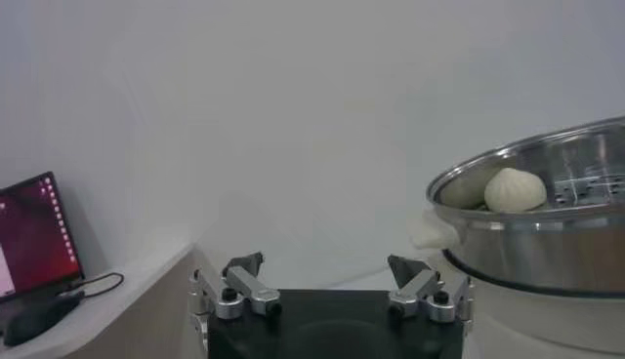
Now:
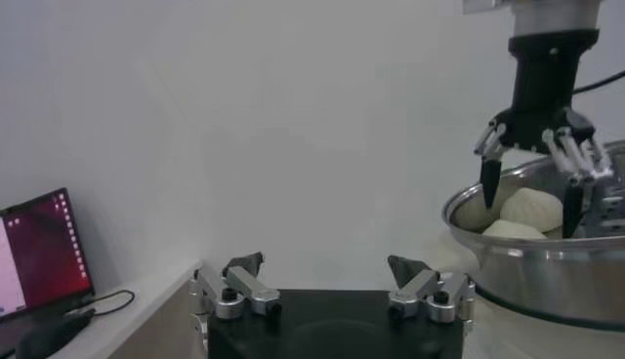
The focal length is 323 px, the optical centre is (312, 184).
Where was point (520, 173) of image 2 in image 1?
[504, 153]
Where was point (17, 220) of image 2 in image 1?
[2, 205]
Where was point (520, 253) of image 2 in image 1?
[501, 226]
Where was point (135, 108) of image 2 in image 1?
[121, 90]
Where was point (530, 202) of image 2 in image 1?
[513, 181]
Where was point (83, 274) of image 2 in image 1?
[72, 258]
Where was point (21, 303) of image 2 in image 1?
[10, 288]
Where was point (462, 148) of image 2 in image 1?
[450, 131]
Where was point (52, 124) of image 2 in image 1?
[35, 106]
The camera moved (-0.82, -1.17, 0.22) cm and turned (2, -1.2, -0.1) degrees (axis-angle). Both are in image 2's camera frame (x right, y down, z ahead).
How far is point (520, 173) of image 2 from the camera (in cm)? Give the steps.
Same point in image 1: (504, 153)
Lens distortion: small
With the camera's turn undone = (504, 153) rotated by (-2, 1.2, 0.1) degrees = (513, 164)
Parallax in y = 164 - 173 = -9 px, too small to triangulate
Estimated depth: about 45.8 cm
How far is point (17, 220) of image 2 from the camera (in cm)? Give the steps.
Same point in image 1: (2, 205)
Lens distortion: small
With the camera's turn undone = (2, 205) rotated by (-2, 1.2, 0.1) degrees = (14, 215)
Parallax in y = 215 - 220 = -5 px, too small to triangulate
Estimated depth: about 73.6 cm
